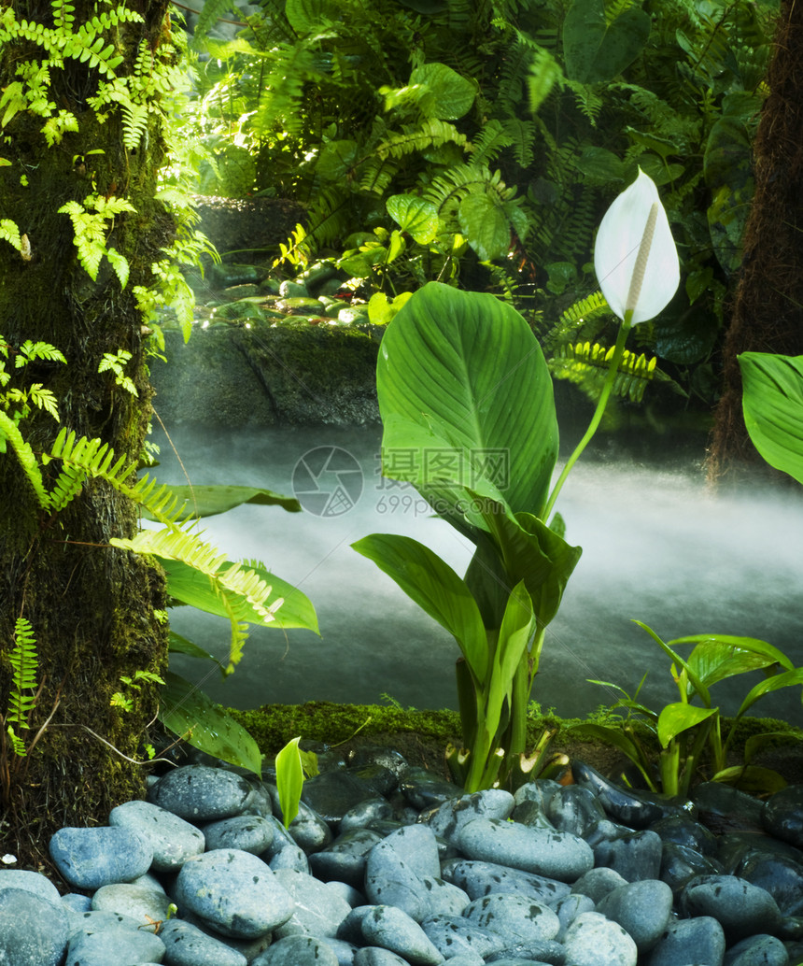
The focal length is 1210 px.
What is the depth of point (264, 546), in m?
1.38
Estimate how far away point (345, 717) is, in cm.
123.1
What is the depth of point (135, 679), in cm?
94.1
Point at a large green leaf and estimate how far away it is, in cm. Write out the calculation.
Pixel: (467, 400)
Edge pixels: (423, 288), (514, 510)
Apparent size = √((514 − 423)² + (510 − 288)²) = 240 px
True size ≈ 20.9 cm
Depth = focal length × true size ÷ apparent size = 1210 × 20.9 ÷ 240 = 105.4 cm
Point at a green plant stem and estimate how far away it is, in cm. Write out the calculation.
Pixel: (596, 414)
Edge pixels: (547, 519), (632, 309)
Apparent size = √((632 − 547)² + (519 − 309)²) = 227 px
True size ≈ 19.3 cm
Depth = focal length × true size ÷ apparent size = 1210 × 19.3 ÷ 227 = 102.9 cm
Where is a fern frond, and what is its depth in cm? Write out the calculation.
Pixel: (22, 674)
Edge pixels: (21, 727), (25, 618)
Apparent size = √((25 − 21)² + (727 − 618)²) = 109 px
True size ≈ 7.6 cm
Depth = focal length × true size ÷ apparent size = 1210 × 7.6 ÷ 109 = 84.4 cm
